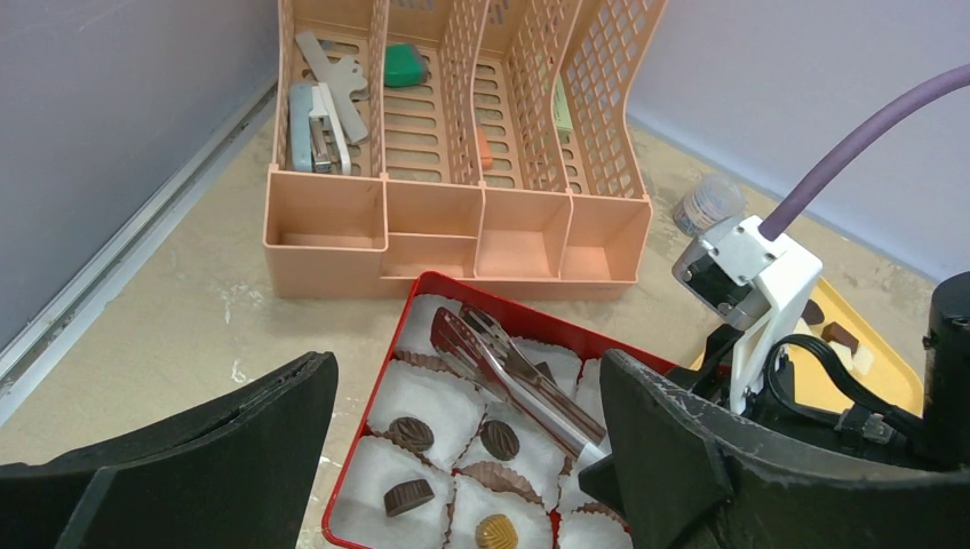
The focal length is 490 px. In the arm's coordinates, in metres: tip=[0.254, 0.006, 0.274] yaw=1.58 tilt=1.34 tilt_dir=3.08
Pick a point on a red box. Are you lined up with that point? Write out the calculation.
Red box: at (526, 323)
Where the gripper would land if lowered vertically: (383, 469)
Offset right in the picture ≈ 0.104 m
Offset up in the picture ≈ 0.117 m
Picture right, in the arm's axes = (cos(yaw), sin(yaw)) = (cos(1.58), sin(1.58)) = (-0.009, 1.000)
Picture up, in the arm's axes = (-sin(yaw), cos(yaw)) = (-1.000, -0.009)
Move = offset right × picture right + offset up × picture up = 0.104 × (-0.009, 1.000) + 0.117 × (-1.000, -0.009) = (-0.118, 0.103) m
New position = tip + move = (0.254, 0.006) + (-0.118, 0.103) = (0.136, 0.109) m
Distance to move = √((-0.118)² + 0.103²) = 0.157 m
Lined up (within 0.02 m)? 0.157 ≥ 0.02, so no
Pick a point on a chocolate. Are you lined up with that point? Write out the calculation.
Chocolate: at (408, 494)
Where the gripper would land if lowered vertically: (383, 469)
Offset right in the picture ≈ 0.019 m
Offset up in the picture ≈ -0.017 m
Picture right, in the arm's axes = (cos(yaw), sin(yaw)) = (cos(1.58), sin(1.58)) = (-0.009, 1.000)
Picture up, in the arm's axes = (-sin(yaw), cos(yaw)) = (-1.000, -0.009)
Move = offset right × picture right + offset up × picture up = 0.019 × (-0.009, 1.000) + (-0.017) × (-1.000, -0.009) = (0.017, 0.019) m
New position = tip + move = (0.254, 0.006) + (0.017, 0.019) = (0.271, 0.025) m
Distance to move = √(0.017² + 0.019²) = 0.025 m
Lined up (within 0.02 m)? 0.025 ≥ 0.02, so no
